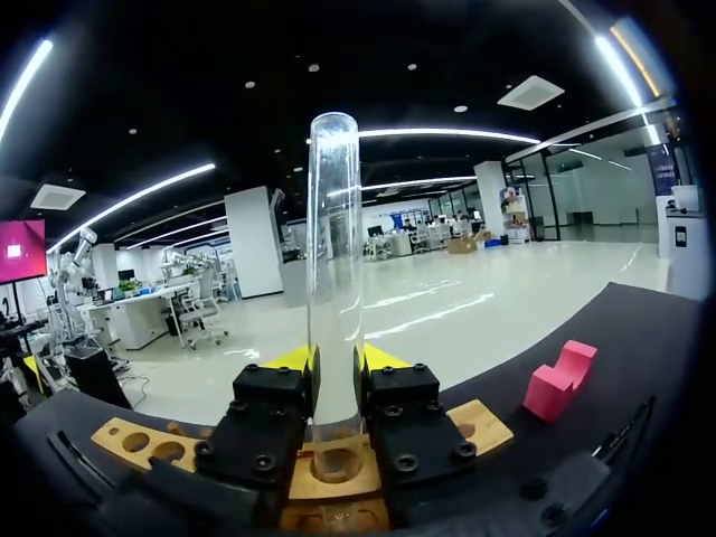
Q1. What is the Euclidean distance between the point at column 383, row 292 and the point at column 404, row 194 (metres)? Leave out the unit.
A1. 3.00

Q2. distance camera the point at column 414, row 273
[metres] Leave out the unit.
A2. 4.36

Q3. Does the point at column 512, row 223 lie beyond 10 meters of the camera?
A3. No

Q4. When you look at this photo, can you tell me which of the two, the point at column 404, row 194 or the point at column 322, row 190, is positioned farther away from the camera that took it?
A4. point at column 404, row 194

